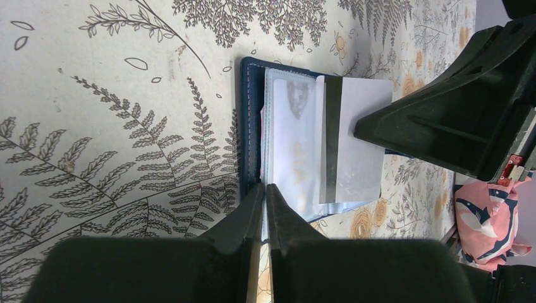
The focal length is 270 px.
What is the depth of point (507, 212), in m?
0.476
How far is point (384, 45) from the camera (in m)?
0.261
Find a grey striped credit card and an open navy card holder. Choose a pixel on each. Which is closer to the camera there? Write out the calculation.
Grey striped credit card: pixel (361, 167), depth: about 19.5 cm
Open navy card holder: pixel (248, 120), depth: about 14.3 cm
Comparison: 14.3 < 19.5
Closer to the camera: open navy card holder
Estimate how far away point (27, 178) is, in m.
0.086
